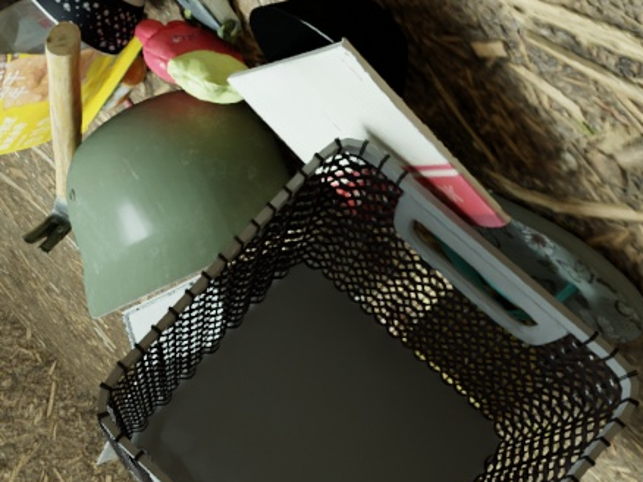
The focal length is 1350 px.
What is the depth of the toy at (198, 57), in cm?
108.0
